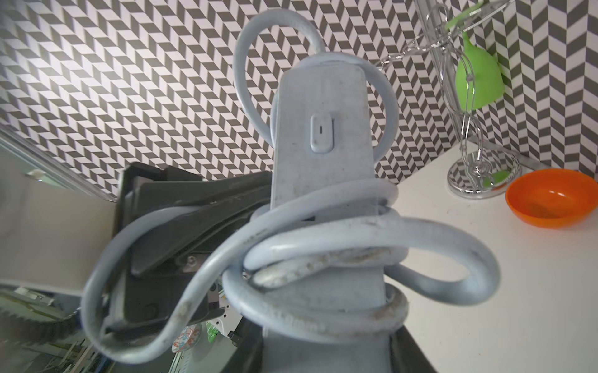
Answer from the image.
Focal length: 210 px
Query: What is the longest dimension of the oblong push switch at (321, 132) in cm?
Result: approximately 1.7 cm
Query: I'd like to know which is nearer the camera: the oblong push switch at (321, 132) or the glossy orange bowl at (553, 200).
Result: the oblong push switch
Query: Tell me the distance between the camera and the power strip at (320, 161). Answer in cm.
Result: approximately 8.2 cm
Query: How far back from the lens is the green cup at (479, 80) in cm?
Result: approximately 42.3 cm
